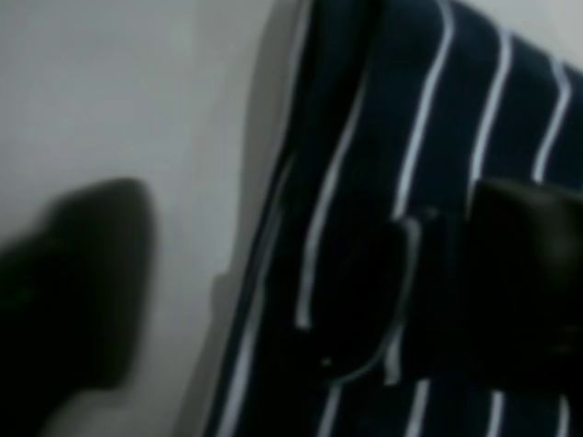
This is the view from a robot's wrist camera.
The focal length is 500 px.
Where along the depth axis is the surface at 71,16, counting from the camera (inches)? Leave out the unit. 4.3
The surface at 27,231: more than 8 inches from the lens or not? No.
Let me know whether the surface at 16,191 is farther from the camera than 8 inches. No.
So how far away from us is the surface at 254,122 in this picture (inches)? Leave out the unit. 4.6
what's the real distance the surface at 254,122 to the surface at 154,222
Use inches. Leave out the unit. 1.3
